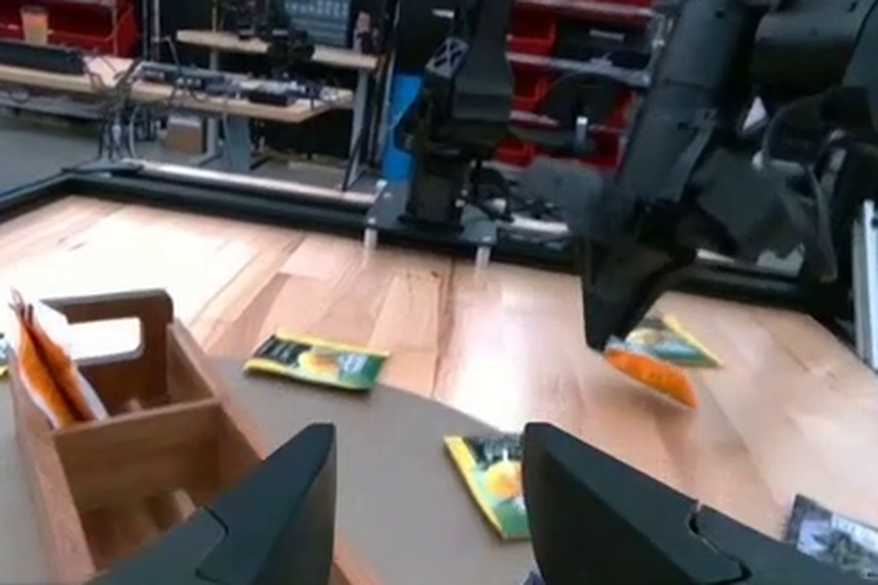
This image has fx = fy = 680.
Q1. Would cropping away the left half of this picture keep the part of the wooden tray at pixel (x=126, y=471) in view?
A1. No.

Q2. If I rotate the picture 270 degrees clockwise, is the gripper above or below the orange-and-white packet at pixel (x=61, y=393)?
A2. Above.

